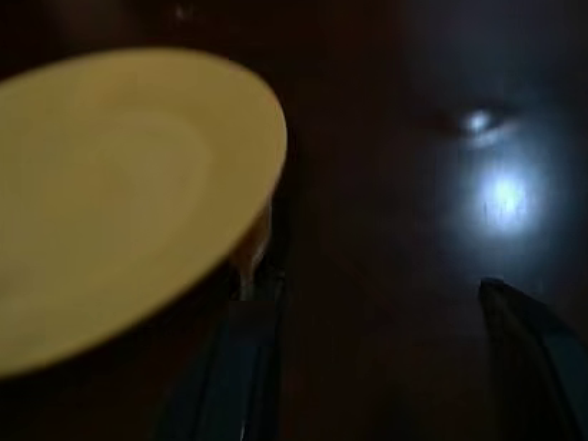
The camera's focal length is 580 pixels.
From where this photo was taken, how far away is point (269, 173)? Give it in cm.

21.1cm

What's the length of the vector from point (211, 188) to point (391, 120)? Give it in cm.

8.9cm

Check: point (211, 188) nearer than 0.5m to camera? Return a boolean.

true

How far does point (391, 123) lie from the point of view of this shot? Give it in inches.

10.2in

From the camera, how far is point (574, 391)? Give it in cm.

7.3cm

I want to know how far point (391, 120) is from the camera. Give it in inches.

10.2in

